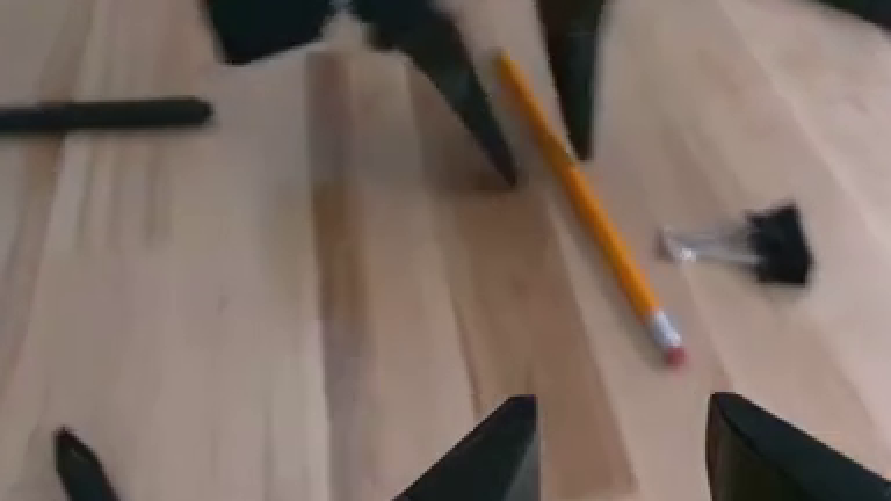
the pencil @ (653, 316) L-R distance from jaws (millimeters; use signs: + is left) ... -21
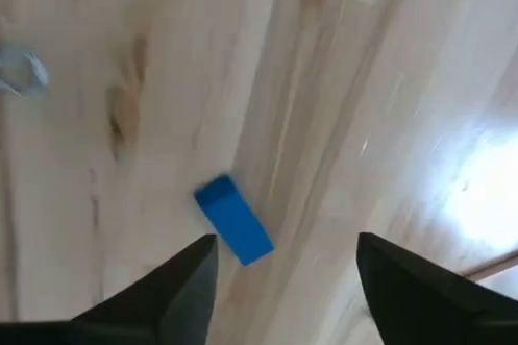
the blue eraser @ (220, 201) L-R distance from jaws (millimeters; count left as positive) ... 30
